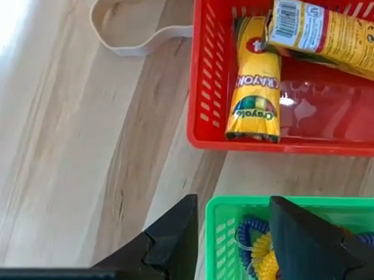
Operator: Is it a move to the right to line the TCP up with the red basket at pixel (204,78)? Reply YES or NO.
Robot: NO
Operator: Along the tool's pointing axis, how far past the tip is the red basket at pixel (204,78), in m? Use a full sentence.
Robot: The approach depth from the fingertips to the red basket at pixel (204,78) is about 0.092 meters.
